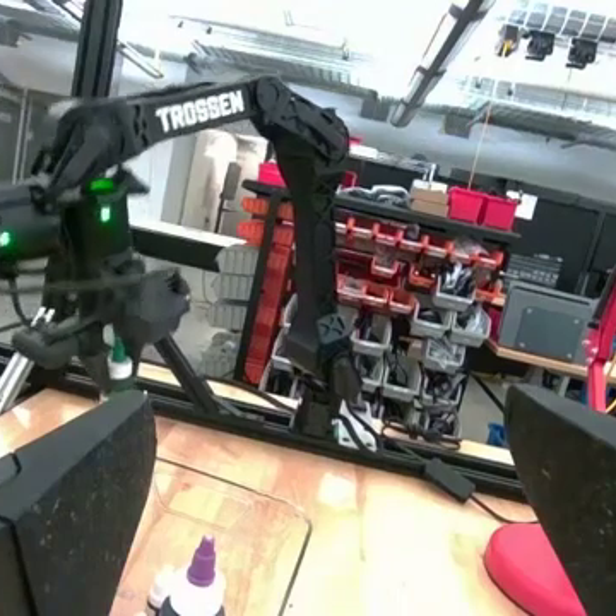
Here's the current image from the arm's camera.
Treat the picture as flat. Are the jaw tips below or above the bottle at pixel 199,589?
Above.

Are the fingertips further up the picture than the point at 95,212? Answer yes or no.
No.

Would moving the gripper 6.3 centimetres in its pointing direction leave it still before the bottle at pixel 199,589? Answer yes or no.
Yes.

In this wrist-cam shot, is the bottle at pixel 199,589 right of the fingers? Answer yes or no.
No.

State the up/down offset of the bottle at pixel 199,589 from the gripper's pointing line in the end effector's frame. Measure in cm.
Down by 17.6 centimetres.

